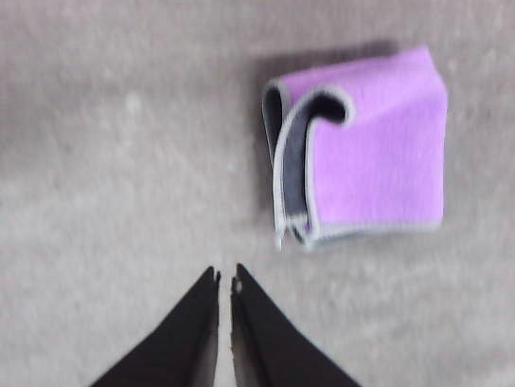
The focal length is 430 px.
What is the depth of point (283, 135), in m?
0.252
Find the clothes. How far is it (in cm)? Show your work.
Location: (363, 149)
Edge pixels: (343, 62), (371, 233)
Span in pixels = √((371 - 343)² + (233 - 62)²) = 173 px
True span ≈ 11.5 cm
Depth = focal length × true span / span in pixels = 430 × 11.5 / 173 = 28.6 cm
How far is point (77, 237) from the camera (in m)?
0.233
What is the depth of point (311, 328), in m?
0.293
